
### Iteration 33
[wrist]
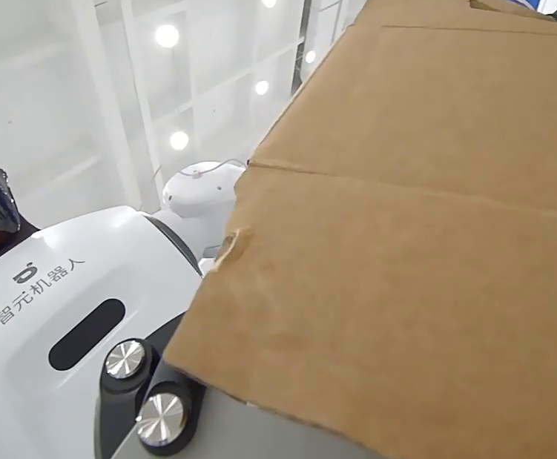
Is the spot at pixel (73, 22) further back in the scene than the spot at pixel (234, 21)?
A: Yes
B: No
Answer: B: No
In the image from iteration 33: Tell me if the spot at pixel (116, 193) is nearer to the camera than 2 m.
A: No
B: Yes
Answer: A: No

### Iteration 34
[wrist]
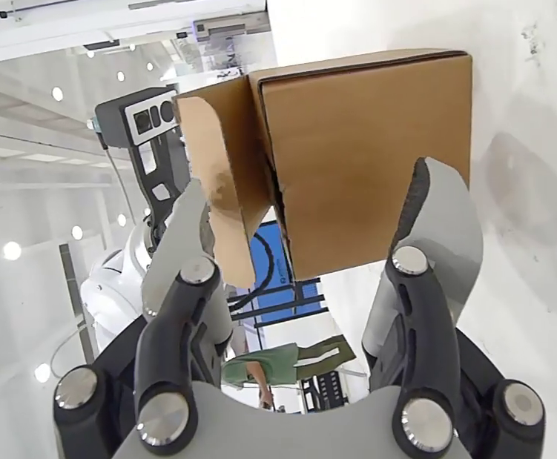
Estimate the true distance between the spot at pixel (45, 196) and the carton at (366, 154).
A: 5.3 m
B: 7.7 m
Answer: A: 5.3 m

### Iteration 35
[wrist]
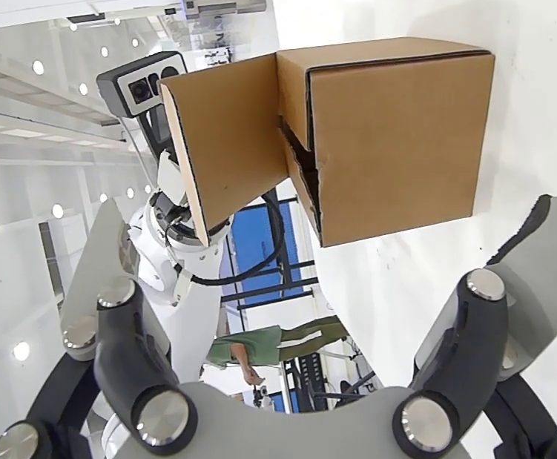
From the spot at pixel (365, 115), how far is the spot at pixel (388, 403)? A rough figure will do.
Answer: 0.1 m
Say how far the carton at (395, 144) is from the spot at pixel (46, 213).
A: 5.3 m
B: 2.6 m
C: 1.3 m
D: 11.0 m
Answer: A: 5.3 m
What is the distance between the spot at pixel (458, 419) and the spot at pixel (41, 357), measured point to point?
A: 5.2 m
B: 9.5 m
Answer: A: 5.2 m
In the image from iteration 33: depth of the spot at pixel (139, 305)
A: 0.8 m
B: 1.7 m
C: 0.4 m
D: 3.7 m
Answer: C: 0.4 m
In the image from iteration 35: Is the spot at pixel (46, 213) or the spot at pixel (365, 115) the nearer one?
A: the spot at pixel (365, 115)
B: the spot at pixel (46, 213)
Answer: A: the spot at pixel (365, 115)

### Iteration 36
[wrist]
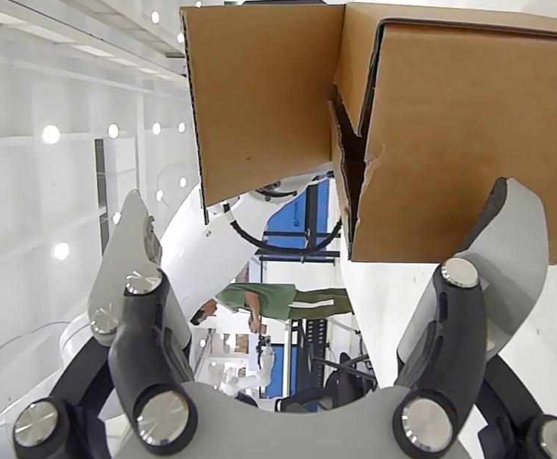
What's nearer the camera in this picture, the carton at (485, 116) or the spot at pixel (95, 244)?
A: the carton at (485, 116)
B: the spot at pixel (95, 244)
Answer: A: the carton at (485, 116)
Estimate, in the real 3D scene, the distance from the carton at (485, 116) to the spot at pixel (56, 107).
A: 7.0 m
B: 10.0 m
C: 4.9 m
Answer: C: 4.9 m
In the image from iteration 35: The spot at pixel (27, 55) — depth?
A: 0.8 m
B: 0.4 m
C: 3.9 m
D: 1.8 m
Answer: C: 3.9 m
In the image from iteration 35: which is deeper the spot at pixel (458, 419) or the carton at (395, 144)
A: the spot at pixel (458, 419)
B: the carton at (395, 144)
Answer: B: the carton at (395, 144)
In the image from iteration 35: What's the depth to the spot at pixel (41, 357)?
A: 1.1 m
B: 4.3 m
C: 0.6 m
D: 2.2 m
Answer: B: 4.3 m
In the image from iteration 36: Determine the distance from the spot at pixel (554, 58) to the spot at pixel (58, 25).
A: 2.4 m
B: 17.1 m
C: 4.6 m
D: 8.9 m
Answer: C: 4.6 m
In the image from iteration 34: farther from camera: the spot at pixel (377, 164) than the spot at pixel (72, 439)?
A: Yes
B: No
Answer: A: Yes
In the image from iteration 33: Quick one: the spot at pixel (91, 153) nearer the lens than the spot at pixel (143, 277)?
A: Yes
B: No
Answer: B: No
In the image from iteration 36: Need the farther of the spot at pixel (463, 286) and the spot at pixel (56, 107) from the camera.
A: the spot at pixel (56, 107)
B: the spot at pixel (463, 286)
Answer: A: the spot at pixel (56, 107)
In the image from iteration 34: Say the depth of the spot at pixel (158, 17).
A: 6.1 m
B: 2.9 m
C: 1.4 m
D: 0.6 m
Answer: B: 2.9 m
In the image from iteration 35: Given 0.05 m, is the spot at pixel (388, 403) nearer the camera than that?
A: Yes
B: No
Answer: B: No
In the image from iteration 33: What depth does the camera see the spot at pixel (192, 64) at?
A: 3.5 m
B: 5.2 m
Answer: A: 3.5 m
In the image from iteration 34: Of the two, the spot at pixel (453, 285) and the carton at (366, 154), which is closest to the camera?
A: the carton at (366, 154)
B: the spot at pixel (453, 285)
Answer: B: the spot at pixel (453, 285)
